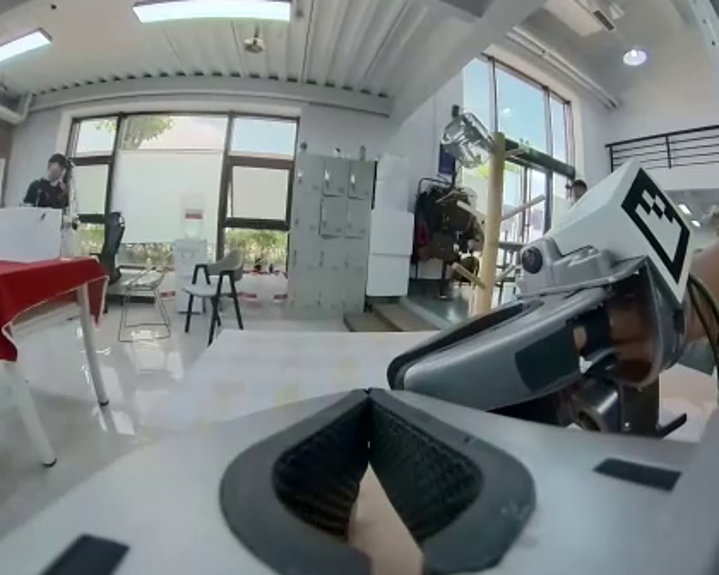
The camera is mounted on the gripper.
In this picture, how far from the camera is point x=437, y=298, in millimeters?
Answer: 3048 mm
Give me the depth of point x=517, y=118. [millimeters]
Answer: 3974 mm
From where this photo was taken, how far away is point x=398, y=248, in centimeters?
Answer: 295.2 cm
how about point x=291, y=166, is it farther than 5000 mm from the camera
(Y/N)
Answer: N
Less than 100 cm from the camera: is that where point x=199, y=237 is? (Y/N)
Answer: N
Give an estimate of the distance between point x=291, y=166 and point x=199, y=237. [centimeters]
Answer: 152.8 cm
